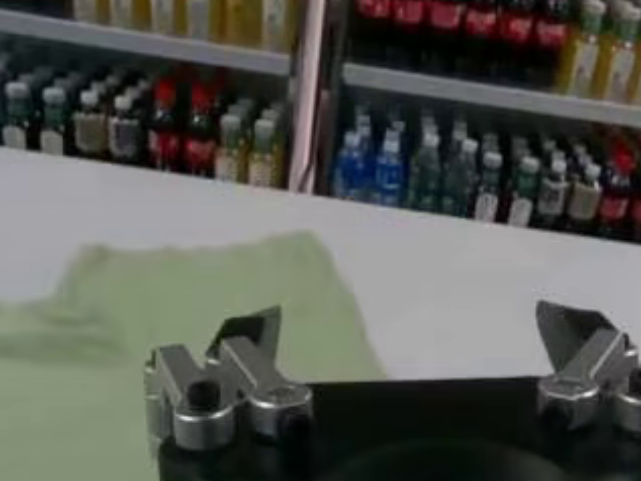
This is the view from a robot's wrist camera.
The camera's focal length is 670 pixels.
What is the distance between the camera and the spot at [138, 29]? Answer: approx. 136.6cm
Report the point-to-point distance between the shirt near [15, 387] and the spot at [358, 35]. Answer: approx. 109.9cm
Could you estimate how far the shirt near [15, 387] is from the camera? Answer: approx. 35.2cm
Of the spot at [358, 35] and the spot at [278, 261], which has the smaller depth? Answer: the spot at [278, 261]
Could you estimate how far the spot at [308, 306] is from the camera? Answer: approx. 43.1cm
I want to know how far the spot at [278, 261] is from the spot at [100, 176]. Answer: approx. 19.0cm
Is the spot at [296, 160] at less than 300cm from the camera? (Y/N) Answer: Y
